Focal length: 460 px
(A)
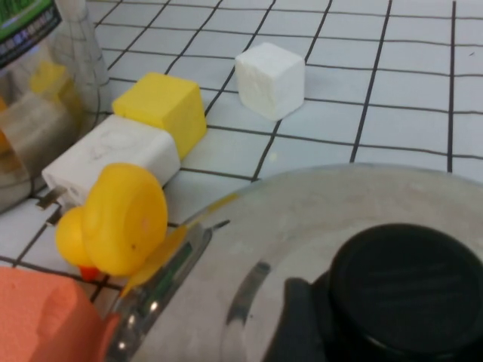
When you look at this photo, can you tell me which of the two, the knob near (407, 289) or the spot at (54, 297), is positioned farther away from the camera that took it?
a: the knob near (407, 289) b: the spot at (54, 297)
b
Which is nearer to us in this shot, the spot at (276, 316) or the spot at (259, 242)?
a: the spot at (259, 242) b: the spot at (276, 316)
b
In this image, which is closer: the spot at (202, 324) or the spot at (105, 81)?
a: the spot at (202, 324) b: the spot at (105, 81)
a
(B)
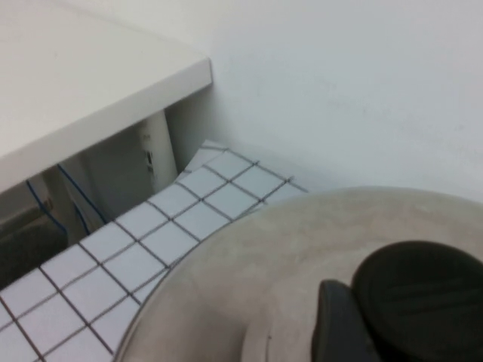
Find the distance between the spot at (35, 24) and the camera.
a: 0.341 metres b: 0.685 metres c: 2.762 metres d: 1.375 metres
b
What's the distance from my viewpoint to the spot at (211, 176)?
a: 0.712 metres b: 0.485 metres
b
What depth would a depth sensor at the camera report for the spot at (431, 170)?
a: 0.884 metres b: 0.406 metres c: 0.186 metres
b
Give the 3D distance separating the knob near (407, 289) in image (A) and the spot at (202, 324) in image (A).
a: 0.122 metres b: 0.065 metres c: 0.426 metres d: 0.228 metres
b
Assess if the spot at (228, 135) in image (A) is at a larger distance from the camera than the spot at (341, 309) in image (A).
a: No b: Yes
b
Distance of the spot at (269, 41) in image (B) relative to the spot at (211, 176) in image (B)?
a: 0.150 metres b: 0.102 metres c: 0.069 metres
a
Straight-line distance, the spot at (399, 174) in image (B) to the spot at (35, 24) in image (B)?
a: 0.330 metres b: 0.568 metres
b
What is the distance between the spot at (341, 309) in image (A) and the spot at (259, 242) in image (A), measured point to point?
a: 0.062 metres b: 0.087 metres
a
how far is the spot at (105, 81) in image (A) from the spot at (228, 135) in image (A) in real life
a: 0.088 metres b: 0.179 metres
a
